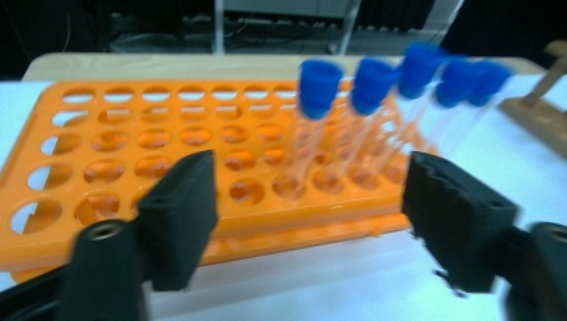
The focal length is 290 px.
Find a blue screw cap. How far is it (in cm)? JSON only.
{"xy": [425, 56], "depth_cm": 11.5}
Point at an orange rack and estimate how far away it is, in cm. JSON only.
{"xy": [108, 133], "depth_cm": 16.3}
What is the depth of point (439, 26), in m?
2.45
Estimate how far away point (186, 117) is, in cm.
18.5
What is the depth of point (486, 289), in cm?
7.1
